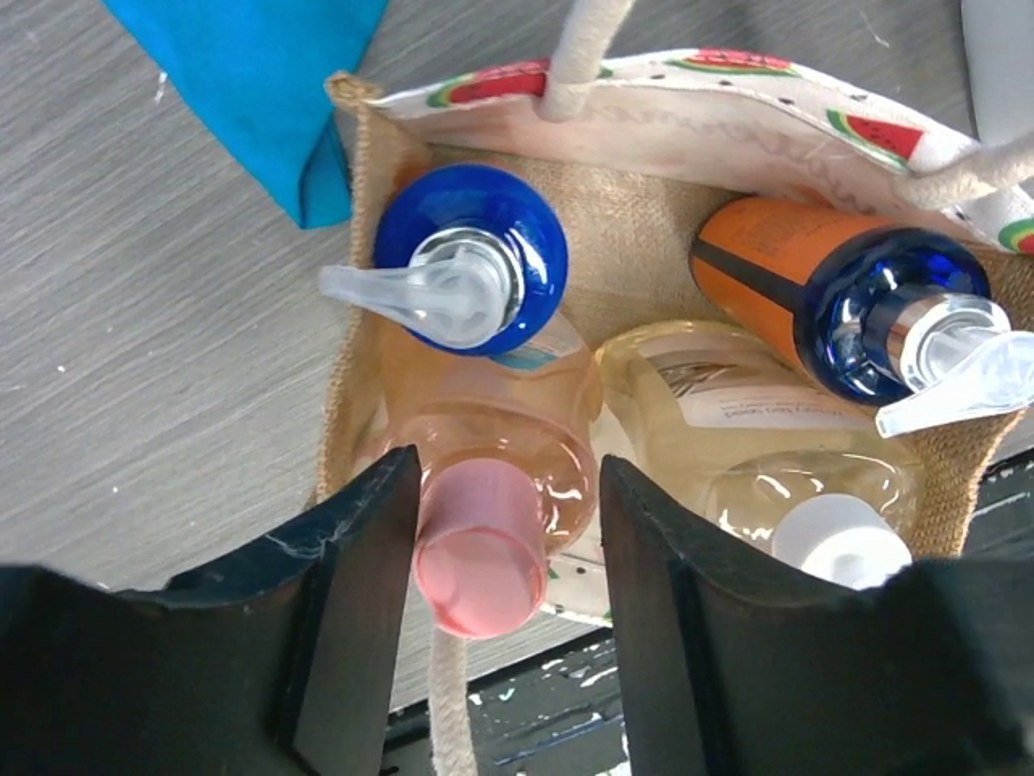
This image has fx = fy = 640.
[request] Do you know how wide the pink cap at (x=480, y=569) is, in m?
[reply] Approximately 0.027 meters
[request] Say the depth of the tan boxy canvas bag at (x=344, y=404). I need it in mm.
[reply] Approximately 181 millimeters
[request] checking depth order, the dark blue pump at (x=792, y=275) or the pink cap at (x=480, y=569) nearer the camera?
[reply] The pink cap
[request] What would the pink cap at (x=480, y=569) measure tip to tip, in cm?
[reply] Approximately 4.1 centimeters
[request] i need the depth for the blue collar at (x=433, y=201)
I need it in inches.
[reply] Approximately 6.7 inches
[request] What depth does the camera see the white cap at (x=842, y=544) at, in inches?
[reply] Approximately 6.4 inches
